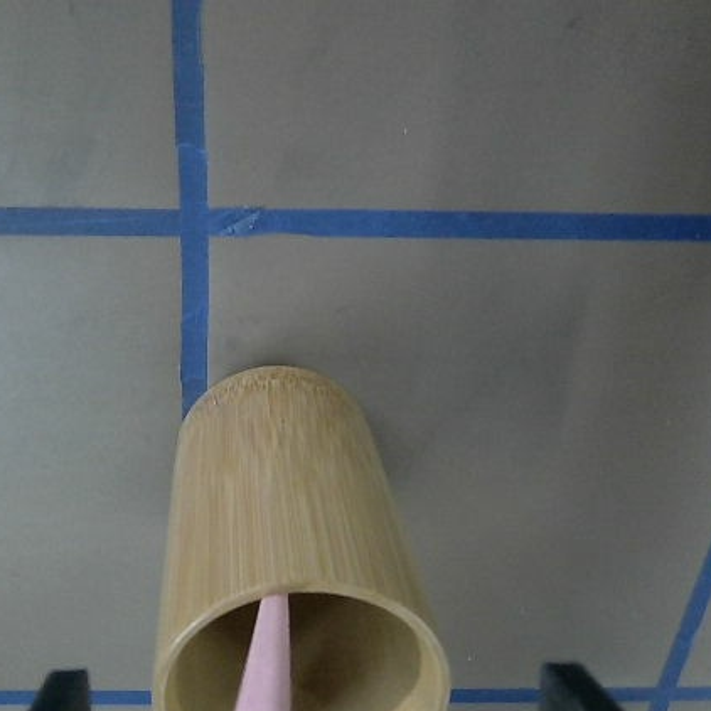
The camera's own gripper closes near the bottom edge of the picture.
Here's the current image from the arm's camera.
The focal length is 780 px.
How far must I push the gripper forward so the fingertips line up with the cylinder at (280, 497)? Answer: 7.1 centimeters forward.
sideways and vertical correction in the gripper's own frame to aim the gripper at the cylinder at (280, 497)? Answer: 0.4 centimeters left; 2.5 centimeters up.
